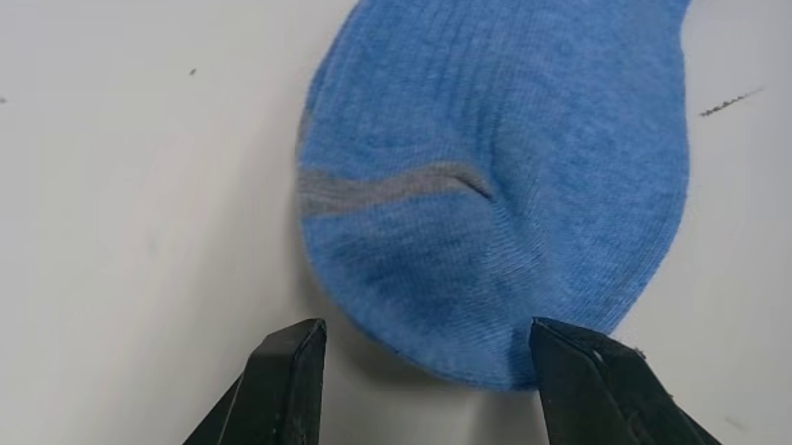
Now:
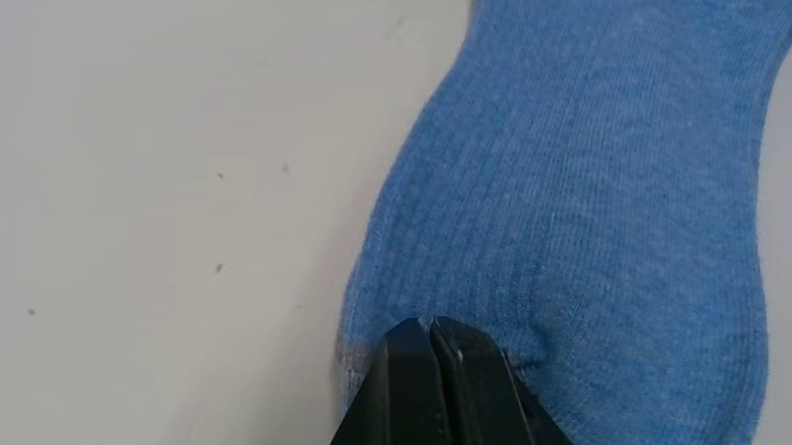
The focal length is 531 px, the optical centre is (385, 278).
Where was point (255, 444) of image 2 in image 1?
[226, 245]
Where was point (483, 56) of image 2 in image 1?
out of view
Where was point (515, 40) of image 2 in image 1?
out of view
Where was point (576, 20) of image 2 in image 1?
out of view
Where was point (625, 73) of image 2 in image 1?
out of view
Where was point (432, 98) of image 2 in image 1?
out of view
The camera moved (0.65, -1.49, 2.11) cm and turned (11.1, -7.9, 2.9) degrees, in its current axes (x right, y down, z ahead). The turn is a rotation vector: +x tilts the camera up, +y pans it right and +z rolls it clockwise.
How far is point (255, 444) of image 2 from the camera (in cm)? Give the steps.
Match in image 1: (226, 245)
Lens distortion: small
Without the rotation = (226, 245) rotated by (-11.1, 7.9, -2.9) degrees = (303, 354)
Disparity in y = 354 − 444 = -90 px
Pixels from centre = 354 − 278 = 76 px
Depth = (focal length × move down − pixels from centre × move ahead) / disparity = (531 × (-1.49) − 76 × 2.11) / (-90) = (-791.19 − 160.36) / (-90) = -951.55 / (-90) = 10.6 cm
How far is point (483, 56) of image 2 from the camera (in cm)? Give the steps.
Match in image 1: out of view, so can't triangulate
Estimated depth ≈ 13.2 cm
